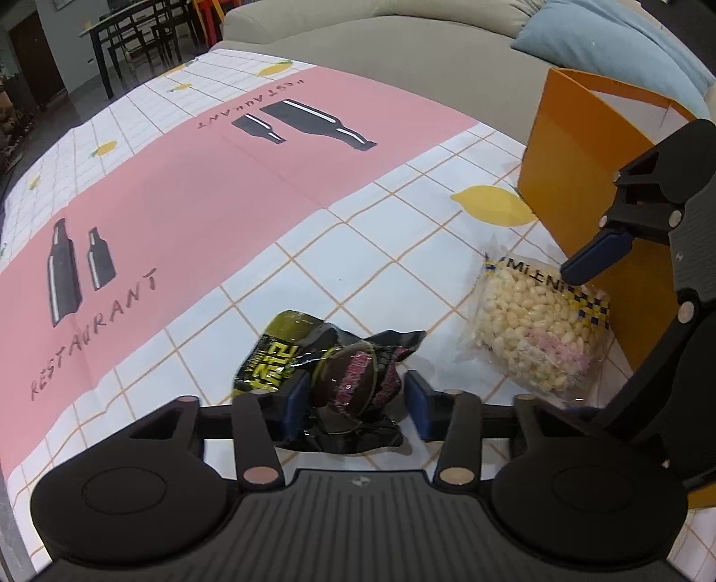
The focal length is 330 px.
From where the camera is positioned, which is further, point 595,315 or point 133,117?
point 133,117

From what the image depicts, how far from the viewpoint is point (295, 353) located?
0.153 metres

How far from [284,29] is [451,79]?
53.5 cm

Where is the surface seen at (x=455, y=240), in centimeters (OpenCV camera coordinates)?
(6.5, -4.0, 22.0)

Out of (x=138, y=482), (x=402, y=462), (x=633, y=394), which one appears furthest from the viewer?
(x=402, y=462)

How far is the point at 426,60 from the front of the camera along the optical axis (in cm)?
41.8

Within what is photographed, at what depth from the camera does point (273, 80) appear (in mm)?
404

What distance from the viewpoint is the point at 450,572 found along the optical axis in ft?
0.118

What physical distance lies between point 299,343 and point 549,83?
22.8 cm

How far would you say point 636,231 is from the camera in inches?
4.24

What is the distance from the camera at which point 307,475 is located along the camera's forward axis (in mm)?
61

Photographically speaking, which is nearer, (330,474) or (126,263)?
(330,474)

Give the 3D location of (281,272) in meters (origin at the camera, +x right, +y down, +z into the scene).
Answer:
(-0.051, -0.017, 0.212)

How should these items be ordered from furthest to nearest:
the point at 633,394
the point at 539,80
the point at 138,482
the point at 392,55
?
the point at 392,55
the point at 539,80
the point at 633,394
the point at 138,482

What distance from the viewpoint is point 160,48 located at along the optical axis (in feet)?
7.014

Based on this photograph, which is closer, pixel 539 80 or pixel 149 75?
pixel 539 80

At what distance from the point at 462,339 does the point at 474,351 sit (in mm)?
10

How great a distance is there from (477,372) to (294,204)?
0.177 meters

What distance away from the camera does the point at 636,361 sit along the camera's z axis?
15.7 cm

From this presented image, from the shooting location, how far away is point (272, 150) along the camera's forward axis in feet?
0.954

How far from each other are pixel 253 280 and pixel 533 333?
0.559 ft

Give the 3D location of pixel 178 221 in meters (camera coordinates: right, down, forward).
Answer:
(-0.154, -0.066, 0.246)

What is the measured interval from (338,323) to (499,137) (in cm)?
26.1
